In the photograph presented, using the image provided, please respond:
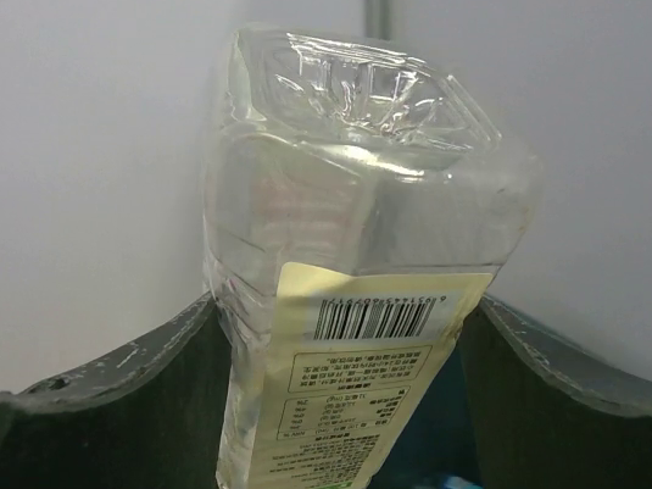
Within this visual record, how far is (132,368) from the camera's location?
0.086 m

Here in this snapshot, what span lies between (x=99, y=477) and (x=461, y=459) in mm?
566

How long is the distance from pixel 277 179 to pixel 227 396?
6.4 cm

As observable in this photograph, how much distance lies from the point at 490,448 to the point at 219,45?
53.8cm

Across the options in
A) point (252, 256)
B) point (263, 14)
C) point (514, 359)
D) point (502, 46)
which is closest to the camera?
point (514, 359)

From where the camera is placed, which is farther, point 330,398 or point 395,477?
point 395,477

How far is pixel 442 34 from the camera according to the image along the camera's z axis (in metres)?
0.510

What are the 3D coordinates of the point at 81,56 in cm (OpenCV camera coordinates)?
(-24.8, -19.1, 49.5)

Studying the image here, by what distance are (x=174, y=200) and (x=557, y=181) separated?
0.437 metres

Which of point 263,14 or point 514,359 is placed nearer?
point 514,359

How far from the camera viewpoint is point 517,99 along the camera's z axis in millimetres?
432

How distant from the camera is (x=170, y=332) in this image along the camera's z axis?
4.17 inches

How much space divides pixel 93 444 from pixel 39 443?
1.1 centimetres

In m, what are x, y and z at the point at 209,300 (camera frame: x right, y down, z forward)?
(-0.031, 0.015, 0.130)

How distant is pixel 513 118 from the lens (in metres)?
0.438

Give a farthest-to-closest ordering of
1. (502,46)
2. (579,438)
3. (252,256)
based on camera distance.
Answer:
(502,46), (252,256), (579,438)

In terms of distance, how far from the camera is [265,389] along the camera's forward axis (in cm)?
13.1

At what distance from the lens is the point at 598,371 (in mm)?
79

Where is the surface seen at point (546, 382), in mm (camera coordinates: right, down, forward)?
(35, 22, 75)

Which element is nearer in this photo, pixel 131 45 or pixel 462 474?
pixel 131 45

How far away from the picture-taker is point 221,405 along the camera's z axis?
4.78 inches

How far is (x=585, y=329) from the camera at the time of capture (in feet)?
1.394

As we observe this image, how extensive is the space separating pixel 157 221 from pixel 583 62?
494 mm
